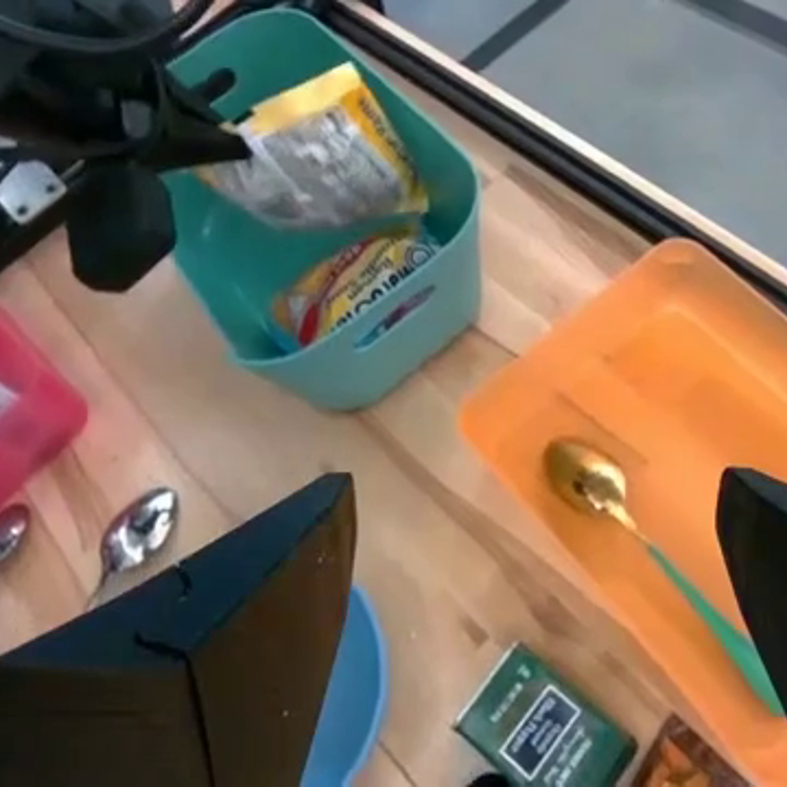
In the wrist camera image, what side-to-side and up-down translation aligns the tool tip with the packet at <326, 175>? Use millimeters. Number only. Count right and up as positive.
(-109, 25)
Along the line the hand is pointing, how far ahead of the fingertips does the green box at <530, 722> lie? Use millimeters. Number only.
194
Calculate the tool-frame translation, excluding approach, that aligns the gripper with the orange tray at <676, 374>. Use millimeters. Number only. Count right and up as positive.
(115, -102)
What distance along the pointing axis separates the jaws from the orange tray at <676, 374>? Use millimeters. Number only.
352
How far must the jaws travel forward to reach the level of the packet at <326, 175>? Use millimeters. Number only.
358
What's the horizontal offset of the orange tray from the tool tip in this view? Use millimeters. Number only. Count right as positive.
115
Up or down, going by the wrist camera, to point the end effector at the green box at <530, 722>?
down
